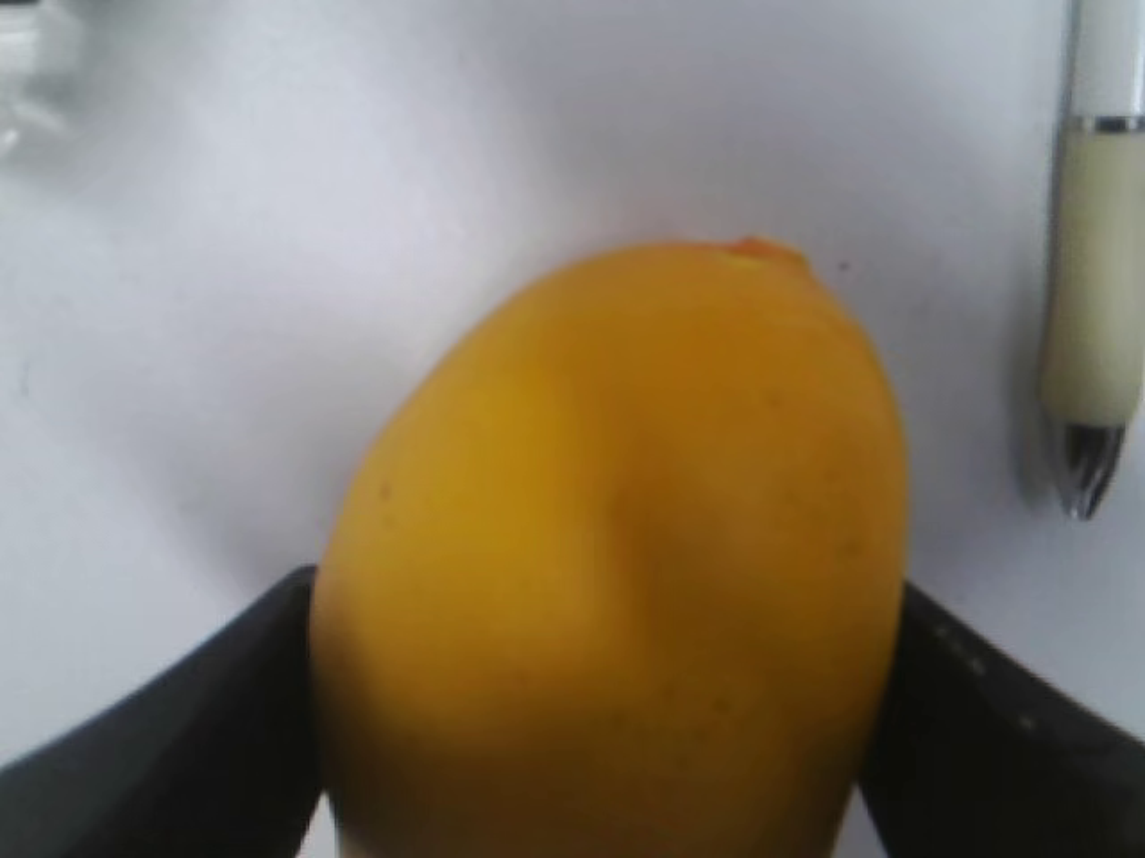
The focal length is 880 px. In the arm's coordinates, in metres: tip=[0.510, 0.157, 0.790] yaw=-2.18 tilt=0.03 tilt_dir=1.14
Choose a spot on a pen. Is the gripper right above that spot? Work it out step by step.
Pen: pixel (1097, 304)
Spot straight below the gripper: (594, 578)
Error right in the image ~ 0.063 m
Error up in the image ~ 0.046 m
Image right, in the arm's axes = (cos(yaw), sin(yaw)) = (cos(-2.18), sin(-2.18)) = (-0.572, -0.820)
Image up, in the arm's axes = (-sin(yaw), cos(yaw)) = (0.820, -0.572)
Move = error right * image right + error up * image up = 0.063 * (-0.572, -0.820) + 0.046 * (0.820, -0.572) = (0.002, -0.078) m
Goal = tip + move = (0.510, 0.157) + (0.002, -0.078) = (0.512, 0.079) m
Length of the move = sqrt(0.002**2 + (-0.078)**2) = 0.078 m
Lined up (within 0.02 m)? 0.078 >= 0.02, so no
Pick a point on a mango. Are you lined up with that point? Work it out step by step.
Mango: pixel (610, 553)
Spot straight below the gripper: (594, 578)
Error right in the image ~ 0.002 m
Error up in the image ~ 0.034 m
Image right, in the arm's axes = (cos(yaw), sin(yaw)) = (cos(-2.18), sin(-2.18)) = (-0.572, -0.820)
Image up, in the arm's axes = (-sin(yaw), cos(yaw)) = (0.820, -0.572)
Move = error right * image right + error up * image up = 0.002 * (-0.572, -0.820) + 0.034 * (0.820, -0.572) = (0.027, -0.021) m
Goal = tip + move = (0.510, 0.157) + (0.027, -0.021) = (0.537, 0.136) m
Length of the move = sqrt(0.027**2 + (-0.021)**2) = 0.034 m
Lined up (within 0.02 m)? 0.034 >= 0.02, so no
